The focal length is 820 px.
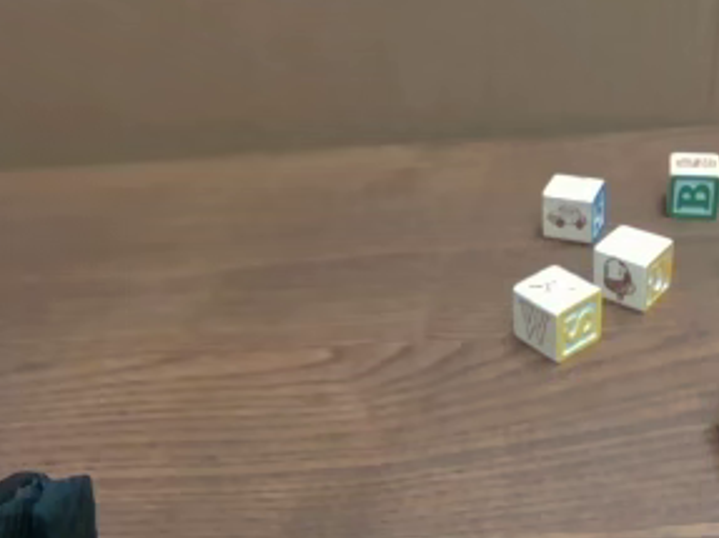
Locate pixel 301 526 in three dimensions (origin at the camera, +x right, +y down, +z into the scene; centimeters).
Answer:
(-2.1, 9.8, 32.0)

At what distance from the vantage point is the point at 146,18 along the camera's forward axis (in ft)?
2.10

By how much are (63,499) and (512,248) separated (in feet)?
1.29

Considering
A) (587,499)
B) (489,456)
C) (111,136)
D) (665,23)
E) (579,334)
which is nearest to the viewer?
(587,499)

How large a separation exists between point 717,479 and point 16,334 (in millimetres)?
363

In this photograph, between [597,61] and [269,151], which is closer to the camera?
[597,61]

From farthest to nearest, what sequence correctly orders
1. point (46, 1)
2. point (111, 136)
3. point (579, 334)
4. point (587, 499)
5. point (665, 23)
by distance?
point (111, 136) > point (46, 1) > point (665, 23) > point (579, 334) > point (587, 499)

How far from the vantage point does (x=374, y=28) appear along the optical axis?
610 millimetres

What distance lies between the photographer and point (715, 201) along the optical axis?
46.4cm

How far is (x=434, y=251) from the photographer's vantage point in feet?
1.58

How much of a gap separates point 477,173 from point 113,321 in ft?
0.84

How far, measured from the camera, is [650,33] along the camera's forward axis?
0.57 m

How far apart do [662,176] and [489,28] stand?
0.17 m

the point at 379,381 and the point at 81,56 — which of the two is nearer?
the point at 379,381

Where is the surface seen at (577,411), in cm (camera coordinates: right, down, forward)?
(9.6, 6.3, 35.0)

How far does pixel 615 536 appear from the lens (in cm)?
29.1

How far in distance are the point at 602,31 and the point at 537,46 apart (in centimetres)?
4.9

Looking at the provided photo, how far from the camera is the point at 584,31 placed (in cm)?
57.9

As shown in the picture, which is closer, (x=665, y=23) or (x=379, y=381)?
(x=379, y=381)

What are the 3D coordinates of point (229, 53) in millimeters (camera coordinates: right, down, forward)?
(-99, -168, 644)

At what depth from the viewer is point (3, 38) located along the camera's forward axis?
673 millimetres

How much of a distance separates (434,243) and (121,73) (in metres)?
0.33

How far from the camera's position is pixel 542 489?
31.6cm
